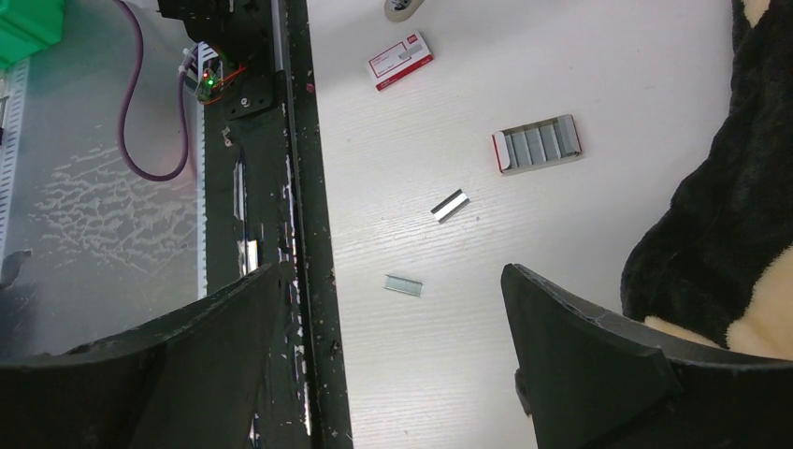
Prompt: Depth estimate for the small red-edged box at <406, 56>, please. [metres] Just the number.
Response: 0.431

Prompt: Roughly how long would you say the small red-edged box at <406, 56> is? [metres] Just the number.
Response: 0.066

